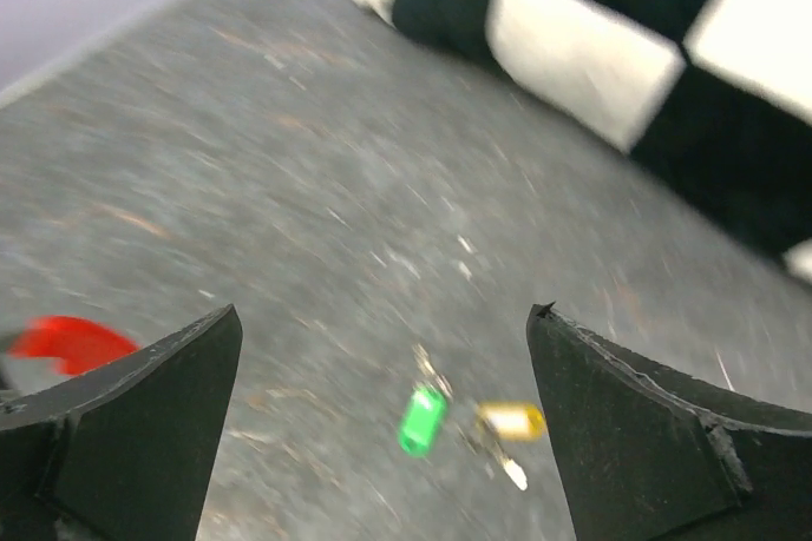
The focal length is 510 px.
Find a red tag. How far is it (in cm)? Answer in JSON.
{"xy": [69, 340], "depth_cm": 18.3}
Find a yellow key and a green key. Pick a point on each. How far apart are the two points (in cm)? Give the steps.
Yellow key: at (510, 420), depth ~ 36.6 cm
Green key: at (423, 420), depth ~ 36.9 cm
Offset in the image plane ~ 6.3 cm
Depth offset = 36.9 - 36.6 = 0.3 cm
Distance = sqrt(offset in the image plane**2 + depth offset**2) = sqrt(6.3**2 + 0.3**2) = 6.3 cm
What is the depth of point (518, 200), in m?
0.461
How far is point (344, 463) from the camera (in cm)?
36.3
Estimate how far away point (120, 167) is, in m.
0.511
